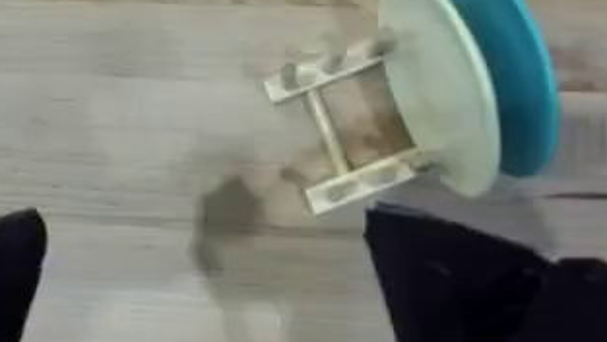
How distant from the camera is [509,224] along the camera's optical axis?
1.385ft

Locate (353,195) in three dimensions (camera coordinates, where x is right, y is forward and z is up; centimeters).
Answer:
(2.7, 40.7, -1.4)

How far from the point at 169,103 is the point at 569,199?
0.769 ft

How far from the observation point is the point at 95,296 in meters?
0.420

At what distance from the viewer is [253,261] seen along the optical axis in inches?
16.56

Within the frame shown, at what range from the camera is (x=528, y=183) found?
0.423m

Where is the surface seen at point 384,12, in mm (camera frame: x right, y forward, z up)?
(41, 378, 82)

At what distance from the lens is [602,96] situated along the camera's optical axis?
1.391 ft

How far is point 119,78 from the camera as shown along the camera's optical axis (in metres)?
0.423

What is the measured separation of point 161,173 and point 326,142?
0.100 m

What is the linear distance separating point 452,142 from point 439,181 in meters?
0.065

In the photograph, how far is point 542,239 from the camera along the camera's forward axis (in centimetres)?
42.2

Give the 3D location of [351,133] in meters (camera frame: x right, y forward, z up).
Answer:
(0.027, 0.421, 0.022)

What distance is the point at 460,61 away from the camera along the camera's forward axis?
31.8cm

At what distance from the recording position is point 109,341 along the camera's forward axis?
0.419m

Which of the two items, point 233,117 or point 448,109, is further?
point 233,117

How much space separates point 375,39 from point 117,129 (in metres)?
0.160

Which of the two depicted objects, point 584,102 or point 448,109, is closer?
point 448,109

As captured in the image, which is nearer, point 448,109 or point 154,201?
point 448,109

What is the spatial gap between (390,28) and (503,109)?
0.251 ft

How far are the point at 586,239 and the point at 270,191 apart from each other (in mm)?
178
